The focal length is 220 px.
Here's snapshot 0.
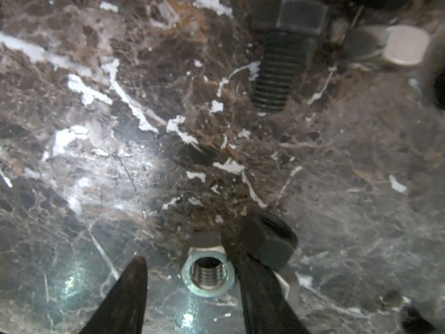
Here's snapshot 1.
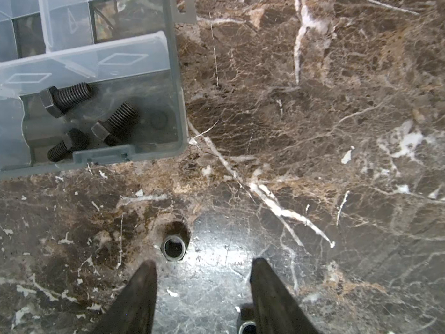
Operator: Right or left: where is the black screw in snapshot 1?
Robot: left
